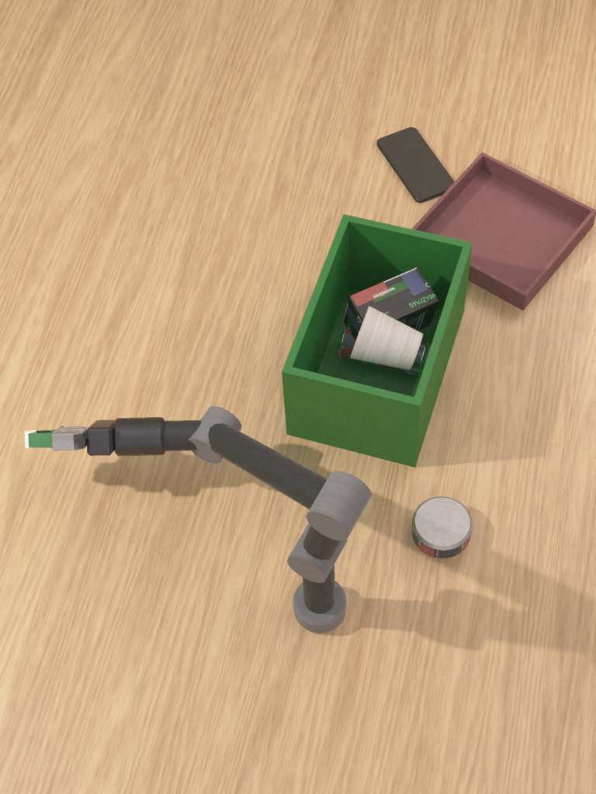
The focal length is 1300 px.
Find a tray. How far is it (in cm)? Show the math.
Position in the image: (509, 227)
Endpoints: (454, 181), (558, 267)
Apparent span = √((558 - 454)² + (267 - 181)²) = 135 px
Real span ≈ 23.2 cm
Distance = focal length × real span / apparent span = 1300 × 23.2 / 135 = 223.4 cm
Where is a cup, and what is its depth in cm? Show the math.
Position in the image: (386, 341)
Endpoints: (360, 332), (416, 352)
Apparent span = √((416 - 360)² + (352 - 332)²) = 59 px
Real span ≈ 8.7 cm
Distance = focal length × real span / apparent span = 1300 × 8.7 / 59 = 191.7 cm
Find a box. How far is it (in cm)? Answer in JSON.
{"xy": [394, 302], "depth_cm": 193.7}
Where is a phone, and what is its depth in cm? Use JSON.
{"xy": [415, 164], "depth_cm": 223.8}
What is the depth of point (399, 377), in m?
2.008
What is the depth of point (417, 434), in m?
1.846
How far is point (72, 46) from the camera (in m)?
2.440
